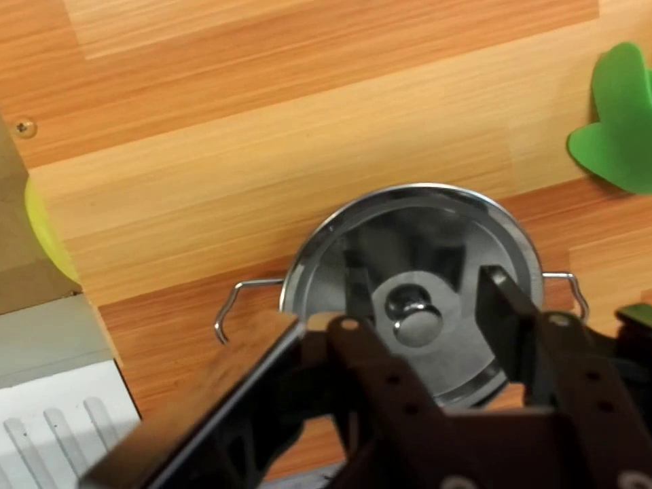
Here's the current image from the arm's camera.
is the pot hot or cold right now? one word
Unknown
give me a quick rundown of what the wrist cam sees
A lidded metal pot with wire side handles sits on a striped wood-grain surface, with the dark gripper fingers reaching over it. A green object with rounded lobes is at the upper right. On the left there's a bit of something yellow-green, and a white ridged surface is in the lower left corner.
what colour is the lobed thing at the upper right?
Green
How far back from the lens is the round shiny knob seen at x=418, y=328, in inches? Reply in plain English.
7.1 in.
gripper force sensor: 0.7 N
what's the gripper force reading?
0.7 N
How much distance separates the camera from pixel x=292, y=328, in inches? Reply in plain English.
Estimated at 4.8 in.
